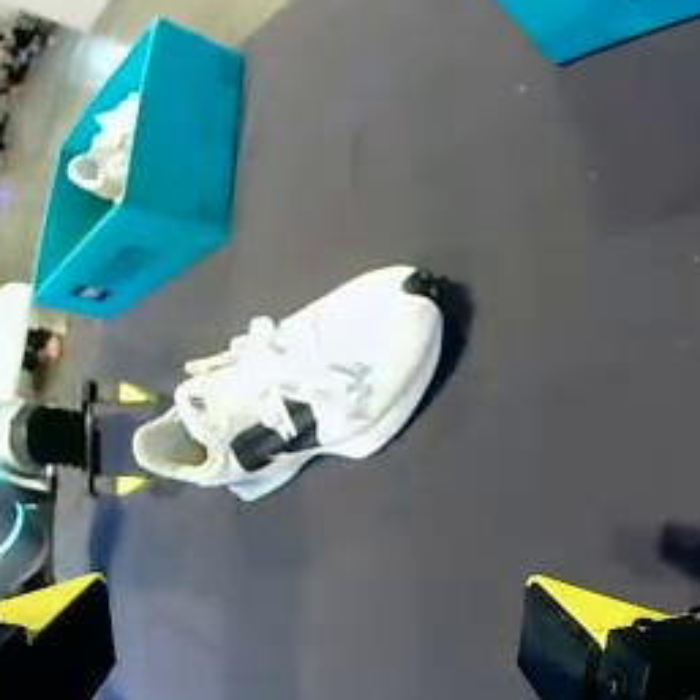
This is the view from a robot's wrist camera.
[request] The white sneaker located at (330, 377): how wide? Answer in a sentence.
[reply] The white sneaker located at (330, 377) is approximately 111 mm in width.
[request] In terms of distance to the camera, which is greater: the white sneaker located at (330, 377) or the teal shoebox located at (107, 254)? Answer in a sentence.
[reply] For the white sneaker located at (330, 377) versus the teal shoebox located at (107, 254), the deeper object is the teal shoebox.
